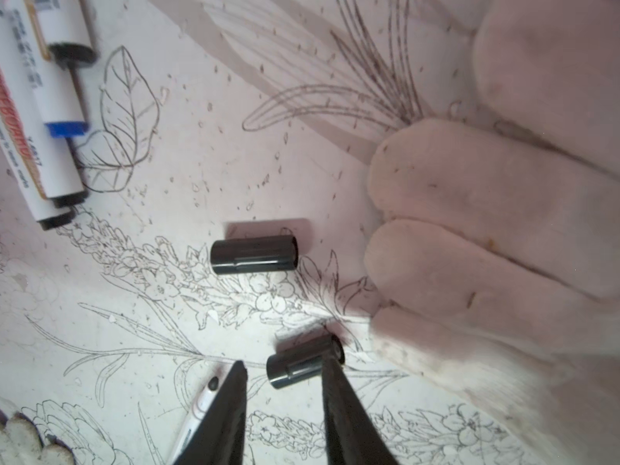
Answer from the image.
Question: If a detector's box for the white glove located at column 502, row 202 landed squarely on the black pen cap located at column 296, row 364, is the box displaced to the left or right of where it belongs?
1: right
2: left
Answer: 2: left

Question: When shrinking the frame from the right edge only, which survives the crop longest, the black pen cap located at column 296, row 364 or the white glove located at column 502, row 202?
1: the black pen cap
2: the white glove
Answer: 1: the black pen cap

